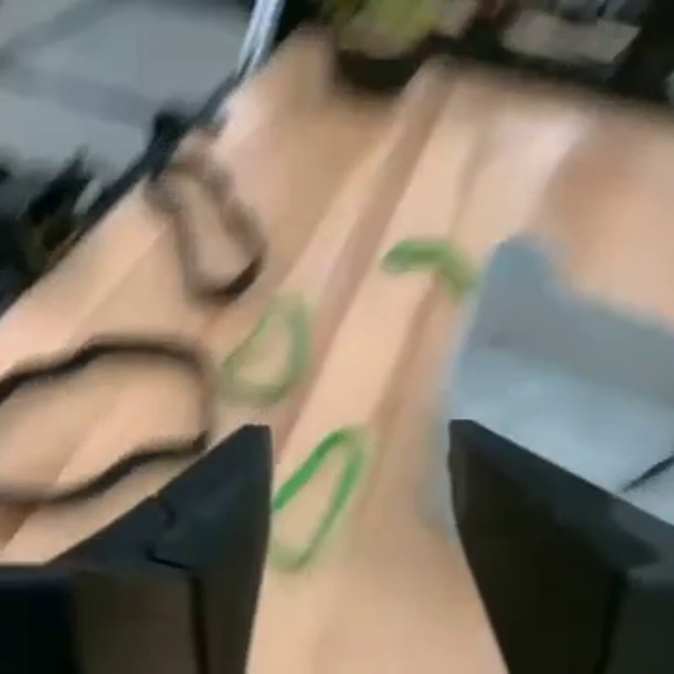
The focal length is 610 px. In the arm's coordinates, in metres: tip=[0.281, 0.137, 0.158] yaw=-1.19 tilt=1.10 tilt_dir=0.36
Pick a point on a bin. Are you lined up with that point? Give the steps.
Bin: pixel (598, 401)
Going straight down, the gripper lands: below the image
Error right in the image ≈ 0.161 m
Error up in the image ≈ 0.140 m
Image right, in the arm's axes = (cos(yaw), sin(yaw)) = (cos(-1.19), sin(-1.19)) = (0.372, -0.928)
Image up, in the arm's axes = (-sin(yaw), cos(yaw)) = (0.928, 0.372)
Move = error right × image right + error up × image up = 0.161 × (0.372, -0.928) + 0.140 × (0.928, 0.372) = (0.190, -0.097) m
Goal = tip + move = (0.281, 0.137) + (0.190, -0.097) = (0.471, 0.040) m
Distance to move = √(0.190² + (-0.097)²) = 0.213 m
Lined up (within 0.02 m)? 0.213 ≥ 0.02, so no
